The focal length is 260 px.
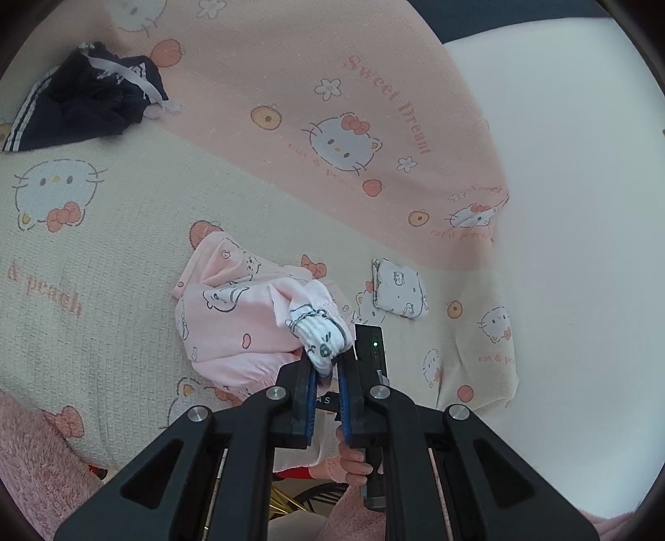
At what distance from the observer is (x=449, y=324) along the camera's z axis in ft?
2.36

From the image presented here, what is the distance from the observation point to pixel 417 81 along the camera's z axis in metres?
0.38

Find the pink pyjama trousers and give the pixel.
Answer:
[236, 320]

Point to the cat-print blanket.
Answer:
[104, 266]

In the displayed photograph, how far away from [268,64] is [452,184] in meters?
0.57

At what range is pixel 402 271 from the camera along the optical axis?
0.57 metres

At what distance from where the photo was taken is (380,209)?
65.0 centimetres

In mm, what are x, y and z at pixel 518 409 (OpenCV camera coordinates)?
(604, 419, 559)

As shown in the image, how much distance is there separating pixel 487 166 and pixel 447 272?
361mm

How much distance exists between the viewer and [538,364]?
1.794 ft

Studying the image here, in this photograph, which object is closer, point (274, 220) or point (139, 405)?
point (139, 405)

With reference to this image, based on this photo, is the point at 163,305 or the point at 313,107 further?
the point at 313,107

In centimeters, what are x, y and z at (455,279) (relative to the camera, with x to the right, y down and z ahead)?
(41.2, 0.8, 75.0)

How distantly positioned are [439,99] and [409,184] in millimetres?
263

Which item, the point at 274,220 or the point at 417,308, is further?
the point at 417,308

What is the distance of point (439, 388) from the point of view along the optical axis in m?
0.64

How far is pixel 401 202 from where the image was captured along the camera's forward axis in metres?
0.68

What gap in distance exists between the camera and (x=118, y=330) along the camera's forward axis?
18.9 centimetres

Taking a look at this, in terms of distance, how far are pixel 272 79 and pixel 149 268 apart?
1.302 feet
